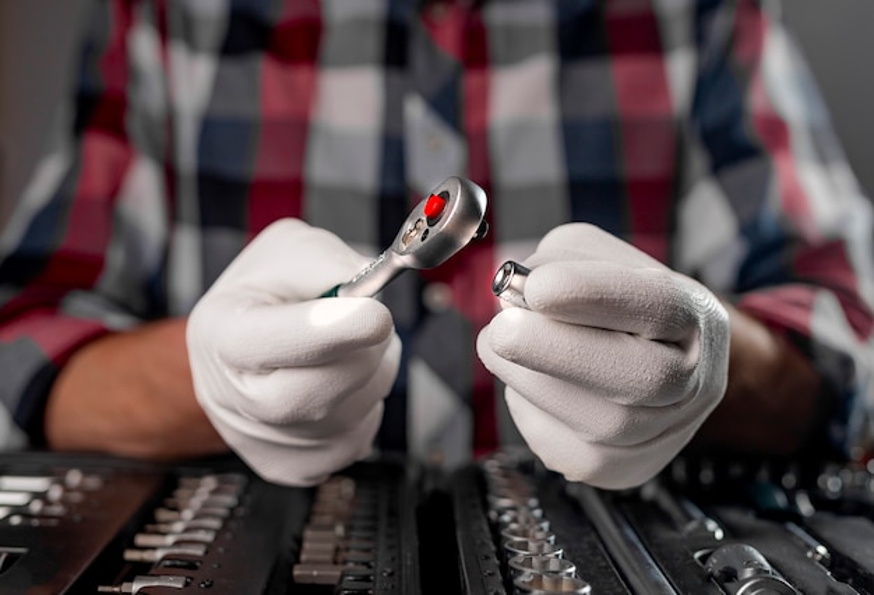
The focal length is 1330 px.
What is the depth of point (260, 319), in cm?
54.3
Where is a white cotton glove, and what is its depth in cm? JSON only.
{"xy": [606, 358], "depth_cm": 49.8}
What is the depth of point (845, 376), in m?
0.793
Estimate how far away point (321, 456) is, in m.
0.597
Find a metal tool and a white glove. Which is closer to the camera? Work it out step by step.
Metal tool: pixel (425, 236), depth ≈ 47.0 cm
White glove: pixel (293, 356), depth ≈ 53.4 cm
Comparison: 47.0 < 53.4
Closer to the camera: metal tool
